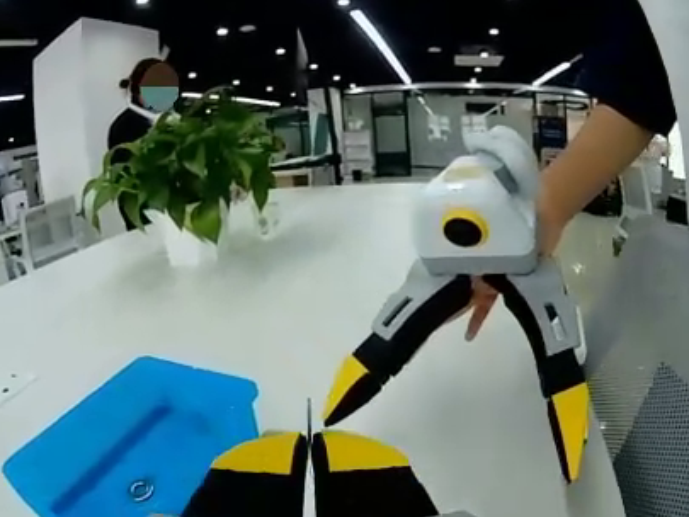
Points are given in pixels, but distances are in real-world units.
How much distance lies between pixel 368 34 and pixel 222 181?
4601 mm

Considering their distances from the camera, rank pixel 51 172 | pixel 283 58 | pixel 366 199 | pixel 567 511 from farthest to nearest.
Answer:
1. pixel 283 58
2. pixel 51 172
3. pixel 366 199
4. pixel 567 511

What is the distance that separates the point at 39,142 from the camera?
2.56m

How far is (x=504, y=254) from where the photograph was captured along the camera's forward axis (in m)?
0.19

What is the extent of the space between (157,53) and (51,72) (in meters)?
1.18

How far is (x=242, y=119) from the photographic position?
623 millimetres

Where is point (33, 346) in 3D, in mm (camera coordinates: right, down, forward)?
(-442, 124, 359)

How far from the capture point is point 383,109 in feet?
18.31

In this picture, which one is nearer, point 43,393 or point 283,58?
point 43,393

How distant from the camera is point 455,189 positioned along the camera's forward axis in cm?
18.8

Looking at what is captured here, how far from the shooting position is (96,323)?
0.43m

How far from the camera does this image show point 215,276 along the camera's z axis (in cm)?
60.4

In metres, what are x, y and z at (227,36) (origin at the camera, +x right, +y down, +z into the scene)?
(-1.409, -2.848, 3.762)

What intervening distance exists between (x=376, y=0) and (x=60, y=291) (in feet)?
14.27

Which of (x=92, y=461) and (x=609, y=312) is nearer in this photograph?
(x=92, y=461)

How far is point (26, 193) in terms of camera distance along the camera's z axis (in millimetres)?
2376

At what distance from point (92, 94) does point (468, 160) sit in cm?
345.7

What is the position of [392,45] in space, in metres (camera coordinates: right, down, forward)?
(0.788, -3.200, 4.700)

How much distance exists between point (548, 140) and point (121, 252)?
6.31 m

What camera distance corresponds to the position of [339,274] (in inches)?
22.70

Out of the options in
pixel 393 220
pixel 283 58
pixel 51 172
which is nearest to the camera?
pixel 393 220

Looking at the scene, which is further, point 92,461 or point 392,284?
point 392,284

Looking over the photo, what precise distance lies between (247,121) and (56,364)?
1.697 ft
